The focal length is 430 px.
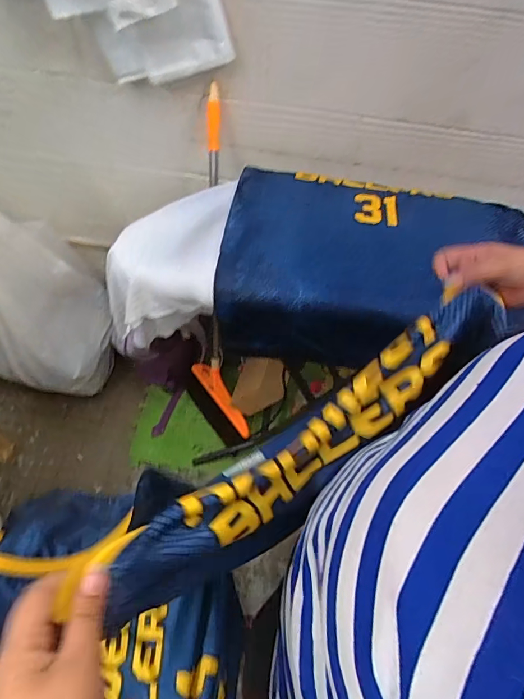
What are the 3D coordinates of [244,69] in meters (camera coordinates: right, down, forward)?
(-0.037, -0.581, 0.882)

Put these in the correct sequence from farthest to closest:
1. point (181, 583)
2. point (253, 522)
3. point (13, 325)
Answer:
1. point (13, 325)
2. point (253, 522)
3. point (181, 583)

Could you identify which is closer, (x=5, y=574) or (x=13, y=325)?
(x=5, y=574)

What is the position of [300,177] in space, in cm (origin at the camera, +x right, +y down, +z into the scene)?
(7.8, -34.9, 86.3)

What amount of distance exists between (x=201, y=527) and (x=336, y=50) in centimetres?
93.9

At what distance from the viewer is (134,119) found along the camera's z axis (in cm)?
100.1

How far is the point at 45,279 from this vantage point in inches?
46.68

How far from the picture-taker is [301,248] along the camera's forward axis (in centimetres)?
74.8

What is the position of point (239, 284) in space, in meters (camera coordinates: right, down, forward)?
(-0.037, -0.110, 0.715)

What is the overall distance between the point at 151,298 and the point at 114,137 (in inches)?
19.38

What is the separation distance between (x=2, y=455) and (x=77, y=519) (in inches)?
25.83

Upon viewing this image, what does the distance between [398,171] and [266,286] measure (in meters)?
0.529

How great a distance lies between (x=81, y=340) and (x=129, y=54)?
2.456 feet

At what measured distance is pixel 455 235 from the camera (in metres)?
0.799

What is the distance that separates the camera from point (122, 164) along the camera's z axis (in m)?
1.094

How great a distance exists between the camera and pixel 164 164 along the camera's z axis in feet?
3.569

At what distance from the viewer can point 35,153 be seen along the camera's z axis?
42.60 inches

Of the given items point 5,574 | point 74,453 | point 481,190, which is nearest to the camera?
point 5,574

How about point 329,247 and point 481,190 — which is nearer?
point 329,247

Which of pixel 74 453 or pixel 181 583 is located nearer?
pixel 181 583

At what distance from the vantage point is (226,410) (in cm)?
131.1

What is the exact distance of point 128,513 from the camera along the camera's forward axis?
0.721m

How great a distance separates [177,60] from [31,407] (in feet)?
3.446
